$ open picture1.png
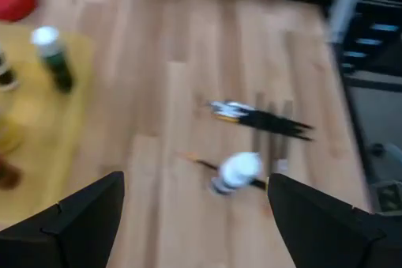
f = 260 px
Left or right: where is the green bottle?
left
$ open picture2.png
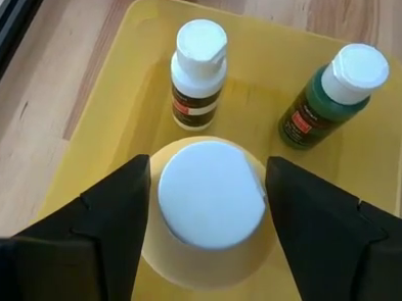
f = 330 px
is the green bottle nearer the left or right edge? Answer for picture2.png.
right
